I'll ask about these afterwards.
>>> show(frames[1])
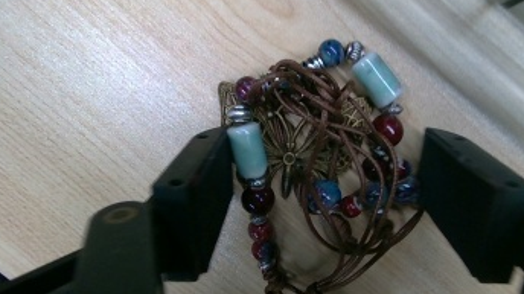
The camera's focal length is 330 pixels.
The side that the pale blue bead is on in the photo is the right.
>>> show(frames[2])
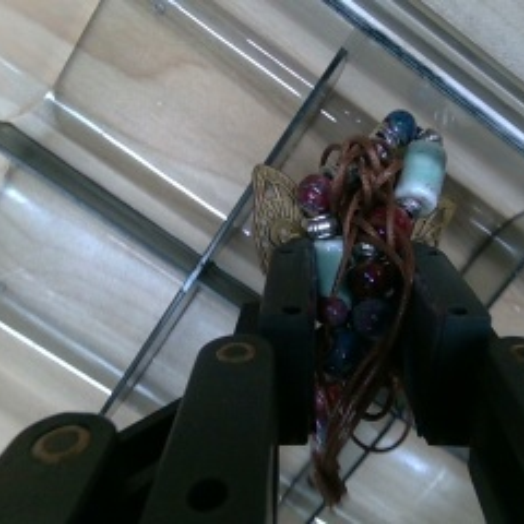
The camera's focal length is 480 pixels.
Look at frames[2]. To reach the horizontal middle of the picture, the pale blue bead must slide left.
